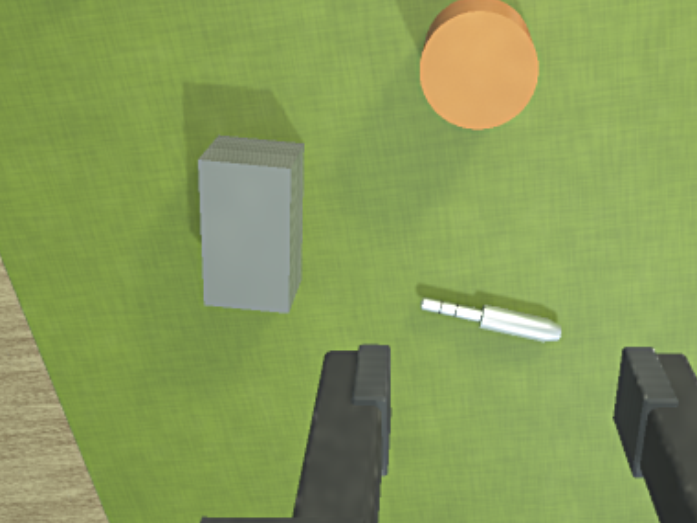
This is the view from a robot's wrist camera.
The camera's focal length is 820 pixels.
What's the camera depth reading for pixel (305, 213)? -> 38.7cm.
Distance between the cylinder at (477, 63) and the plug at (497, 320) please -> 13.0cm.
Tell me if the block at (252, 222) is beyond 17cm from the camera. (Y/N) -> Y.
